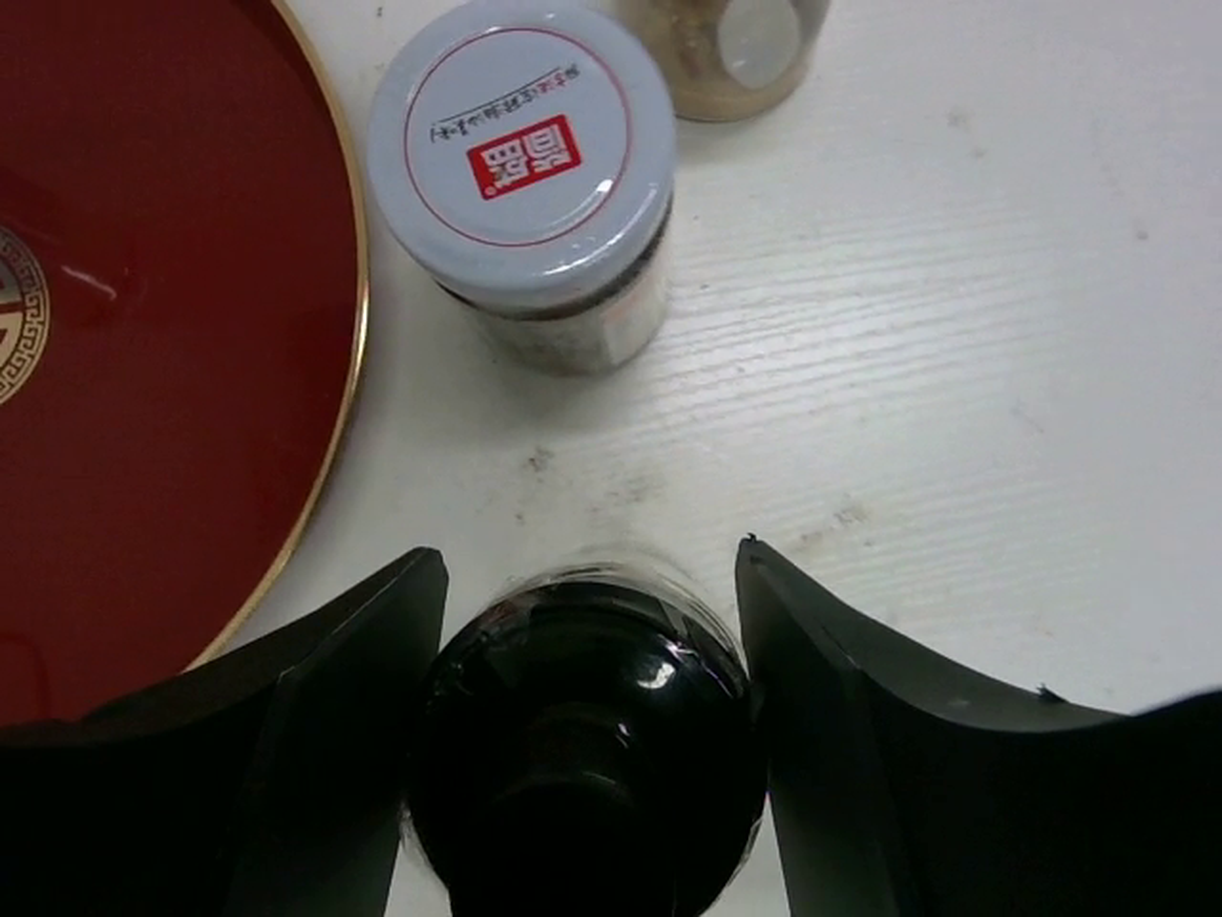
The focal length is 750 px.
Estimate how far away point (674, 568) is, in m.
0.232
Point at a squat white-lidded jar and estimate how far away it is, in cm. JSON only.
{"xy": [520, 161], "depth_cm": 14.4}
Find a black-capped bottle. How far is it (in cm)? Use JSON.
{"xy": [583, 734], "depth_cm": 9.1}
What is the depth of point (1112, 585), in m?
0.225
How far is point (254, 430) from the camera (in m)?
0.235
